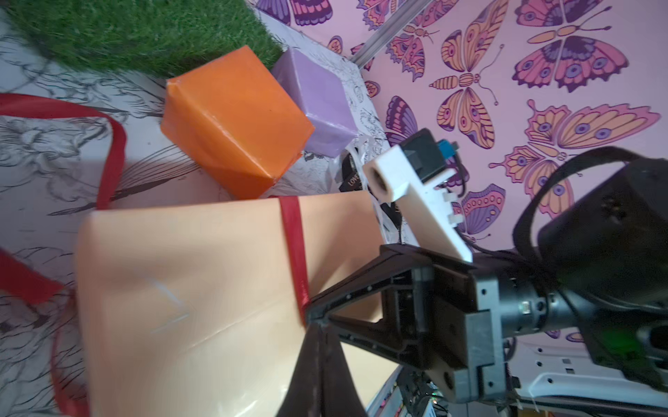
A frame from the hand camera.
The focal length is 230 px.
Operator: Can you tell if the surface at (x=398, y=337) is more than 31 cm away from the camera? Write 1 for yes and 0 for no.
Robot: 0
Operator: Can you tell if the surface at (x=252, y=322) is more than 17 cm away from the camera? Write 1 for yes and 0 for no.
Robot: 0
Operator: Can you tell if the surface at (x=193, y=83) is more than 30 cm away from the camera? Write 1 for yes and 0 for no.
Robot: 0
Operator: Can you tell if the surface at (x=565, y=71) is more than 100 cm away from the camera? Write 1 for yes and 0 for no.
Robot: 0
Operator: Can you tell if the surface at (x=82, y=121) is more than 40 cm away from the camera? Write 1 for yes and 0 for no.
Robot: 0
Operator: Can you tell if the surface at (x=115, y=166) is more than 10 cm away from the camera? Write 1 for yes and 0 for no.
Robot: 1
